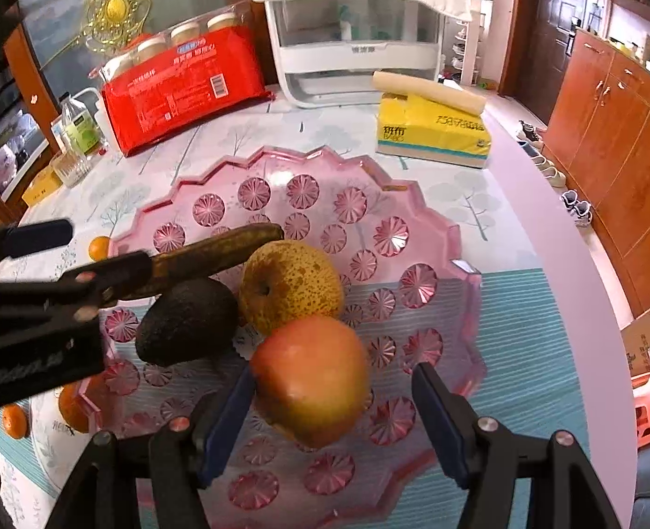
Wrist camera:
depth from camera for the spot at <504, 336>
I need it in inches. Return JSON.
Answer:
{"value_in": 7.4}
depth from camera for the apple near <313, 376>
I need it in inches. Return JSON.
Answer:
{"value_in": 4.3}
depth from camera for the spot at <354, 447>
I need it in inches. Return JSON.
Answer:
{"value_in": 5.0}
